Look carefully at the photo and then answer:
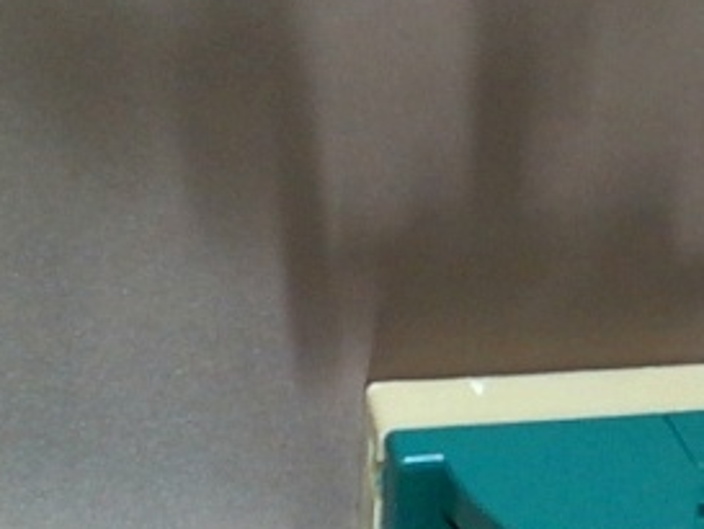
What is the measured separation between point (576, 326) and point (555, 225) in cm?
2.2

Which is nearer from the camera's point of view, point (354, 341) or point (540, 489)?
point (540, 489)

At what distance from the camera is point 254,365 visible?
17.7 centimetres

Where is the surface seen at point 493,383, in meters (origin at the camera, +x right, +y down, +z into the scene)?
(0.026, 0.022, 0.182)

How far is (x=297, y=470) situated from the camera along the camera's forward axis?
7.43 inches

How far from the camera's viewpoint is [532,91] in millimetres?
162

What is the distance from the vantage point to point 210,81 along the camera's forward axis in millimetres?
155

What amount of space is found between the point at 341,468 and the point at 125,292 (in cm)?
5.3

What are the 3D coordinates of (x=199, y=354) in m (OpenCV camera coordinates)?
(-0.026, 0.016, 0.175)

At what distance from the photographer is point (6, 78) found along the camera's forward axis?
151 millimetres

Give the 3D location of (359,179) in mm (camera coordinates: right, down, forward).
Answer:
(2, -14, 165)

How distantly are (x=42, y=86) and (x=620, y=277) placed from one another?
0.331 ft

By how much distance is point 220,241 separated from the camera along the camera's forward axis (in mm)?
166

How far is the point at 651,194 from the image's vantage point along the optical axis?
0.173m

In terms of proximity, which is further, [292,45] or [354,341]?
[354,341]

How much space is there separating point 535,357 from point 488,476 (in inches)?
1.31

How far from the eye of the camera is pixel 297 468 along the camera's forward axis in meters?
0.189

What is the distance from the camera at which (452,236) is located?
0.171 meters
